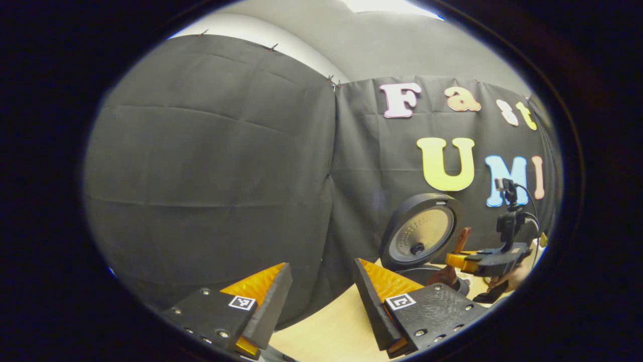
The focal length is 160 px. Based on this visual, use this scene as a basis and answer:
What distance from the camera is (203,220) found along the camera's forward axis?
0.455 m

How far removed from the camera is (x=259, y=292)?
86 millimetres

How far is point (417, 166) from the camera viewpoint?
0.756m

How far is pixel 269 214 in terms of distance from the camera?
67.2 centimetres

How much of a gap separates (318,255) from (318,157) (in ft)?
2.204

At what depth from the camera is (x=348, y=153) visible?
96.5 centimetres

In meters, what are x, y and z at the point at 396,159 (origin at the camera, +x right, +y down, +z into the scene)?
(0.416, -0.147, 0.824)

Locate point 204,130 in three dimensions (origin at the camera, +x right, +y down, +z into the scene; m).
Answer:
(-0.449, -0.222, 0.462)

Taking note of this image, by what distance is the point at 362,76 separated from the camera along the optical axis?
2374 millimetres

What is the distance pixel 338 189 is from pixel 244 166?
0.567 meters

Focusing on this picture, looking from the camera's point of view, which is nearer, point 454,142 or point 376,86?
point 454,142

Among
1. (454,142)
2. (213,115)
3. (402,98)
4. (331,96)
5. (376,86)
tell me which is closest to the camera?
(213,115)

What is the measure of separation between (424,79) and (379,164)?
859mm

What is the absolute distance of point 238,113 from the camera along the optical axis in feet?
1.878

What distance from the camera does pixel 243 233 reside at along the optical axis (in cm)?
57.1

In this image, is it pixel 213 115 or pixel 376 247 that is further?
pixel 376 247

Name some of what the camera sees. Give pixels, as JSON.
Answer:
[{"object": "tabletop", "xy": [331, 327]}]

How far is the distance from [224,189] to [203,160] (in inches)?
5.94
